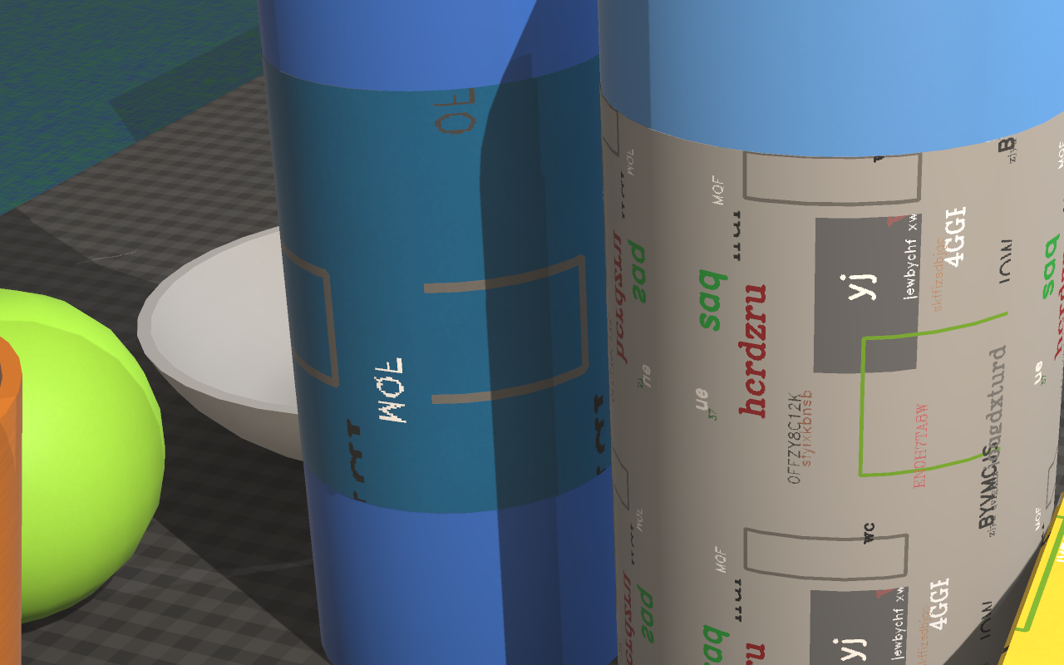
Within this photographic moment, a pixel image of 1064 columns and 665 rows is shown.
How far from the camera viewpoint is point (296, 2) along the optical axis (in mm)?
327

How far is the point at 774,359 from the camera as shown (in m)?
0.290

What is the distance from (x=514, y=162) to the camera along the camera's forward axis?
13.06 inches

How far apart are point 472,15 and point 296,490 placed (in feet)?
0.520

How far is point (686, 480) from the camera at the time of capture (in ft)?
1.006

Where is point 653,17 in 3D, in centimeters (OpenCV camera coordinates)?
(1.6, -4.2, 28.2)

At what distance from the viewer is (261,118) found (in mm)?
681

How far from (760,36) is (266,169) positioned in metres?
0.380

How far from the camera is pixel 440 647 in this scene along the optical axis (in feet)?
1.204

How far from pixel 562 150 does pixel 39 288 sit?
0.856 feet

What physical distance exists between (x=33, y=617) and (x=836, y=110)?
197 mm

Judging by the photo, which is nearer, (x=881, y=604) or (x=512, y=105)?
(x=881, y=604)

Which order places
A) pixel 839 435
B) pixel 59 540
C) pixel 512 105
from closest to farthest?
1. pixel 839 435
2. pixel 512 105
3. pixel 59 540

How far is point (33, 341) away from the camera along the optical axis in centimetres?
38.2

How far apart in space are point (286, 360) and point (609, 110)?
0.210 meters

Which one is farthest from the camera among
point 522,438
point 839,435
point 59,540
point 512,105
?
point 59,540

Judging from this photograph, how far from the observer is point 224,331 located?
0.489 meters

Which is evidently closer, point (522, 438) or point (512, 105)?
point (512, 105)

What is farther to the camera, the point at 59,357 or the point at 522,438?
the point at 59,357

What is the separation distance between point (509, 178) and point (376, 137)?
0.022 m

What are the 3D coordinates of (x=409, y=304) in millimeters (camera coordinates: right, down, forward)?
(-20, -5, 340)

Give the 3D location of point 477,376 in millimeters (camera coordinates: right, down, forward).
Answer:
(-9, 7, 345)

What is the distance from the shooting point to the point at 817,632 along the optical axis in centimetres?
30.7
